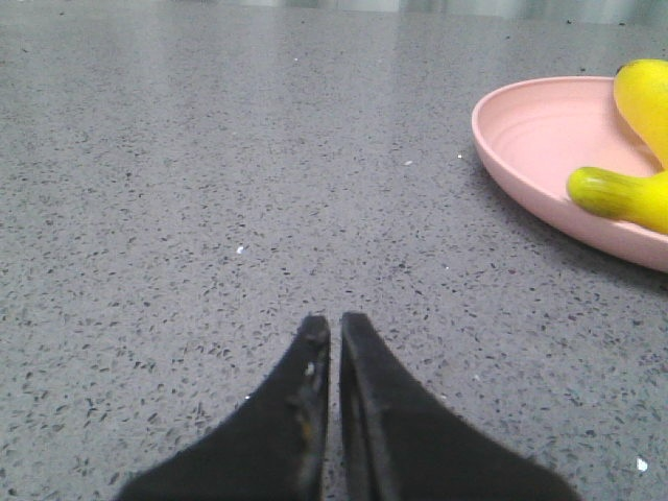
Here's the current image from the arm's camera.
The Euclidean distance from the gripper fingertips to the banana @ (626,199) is 0.141m.
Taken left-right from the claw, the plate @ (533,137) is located 0.124m right.
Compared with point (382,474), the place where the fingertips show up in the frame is higher.
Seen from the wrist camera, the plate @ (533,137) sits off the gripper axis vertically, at 0.015m up.
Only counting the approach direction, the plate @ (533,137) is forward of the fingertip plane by 0.213m.
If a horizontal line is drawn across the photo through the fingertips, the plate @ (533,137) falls above it.
